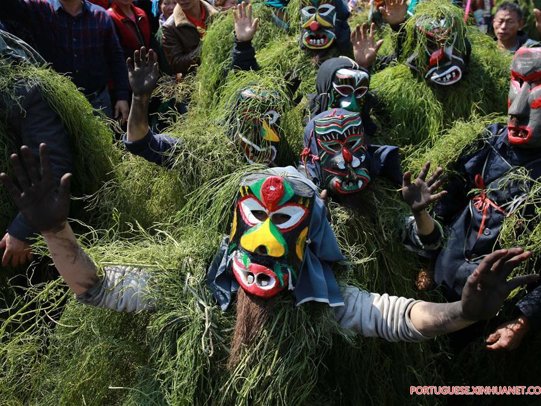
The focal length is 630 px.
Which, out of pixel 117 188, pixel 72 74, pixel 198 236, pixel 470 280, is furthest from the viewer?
pixel 72 74

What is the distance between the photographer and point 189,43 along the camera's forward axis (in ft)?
15.9

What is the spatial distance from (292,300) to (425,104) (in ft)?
6.10

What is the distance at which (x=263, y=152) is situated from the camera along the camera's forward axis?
3.42 metres

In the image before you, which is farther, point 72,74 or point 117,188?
point 72,74

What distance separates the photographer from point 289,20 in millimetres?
4839

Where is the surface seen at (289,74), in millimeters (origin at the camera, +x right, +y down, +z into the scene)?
(124, -849, 4152)

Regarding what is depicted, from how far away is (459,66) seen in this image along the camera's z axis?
3.89 m

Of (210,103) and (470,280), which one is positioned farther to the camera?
(210,103)

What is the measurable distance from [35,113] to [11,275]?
866 mm

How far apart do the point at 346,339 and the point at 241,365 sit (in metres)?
0.43

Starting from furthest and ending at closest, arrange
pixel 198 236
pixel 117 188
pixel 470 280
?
pixel 117 188 > pixel 198 236 > pixel 470 280

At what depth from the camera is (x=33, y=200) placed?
2283mm

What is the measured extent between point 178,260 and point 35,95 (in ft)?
3.72

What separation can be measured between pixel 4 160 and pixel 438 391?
2.44 m

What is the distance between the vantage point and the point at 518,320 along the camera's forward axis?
9.46 ft

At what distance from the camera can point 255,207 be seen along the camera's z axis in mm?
2532

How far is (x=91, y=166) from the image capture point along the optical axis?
11.0 ft

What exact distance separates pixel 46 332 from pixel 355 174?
180 cm

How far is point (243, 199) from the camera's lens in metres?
2.57

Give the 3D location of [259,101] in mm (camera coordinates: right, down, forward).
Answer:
(-61, -555, 3428)

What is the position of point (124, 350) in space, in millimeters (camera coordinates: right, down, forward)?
(-650, 656, 2786)

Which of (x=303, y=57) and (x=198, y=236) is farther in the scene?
(x=303, y=57)
